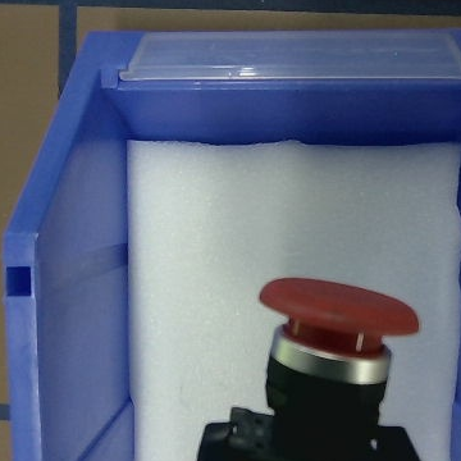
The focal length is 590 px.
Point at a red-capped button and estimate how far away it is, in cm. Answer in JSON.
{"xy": [345, 319], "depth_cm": 14.6}
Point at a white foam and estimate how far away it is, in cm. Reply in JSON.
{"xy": [228, 218], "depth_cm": 30.7}
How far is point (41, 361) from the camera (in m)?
0.209
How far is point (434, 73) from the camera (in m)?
0.262
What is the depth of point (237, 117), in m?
0.286
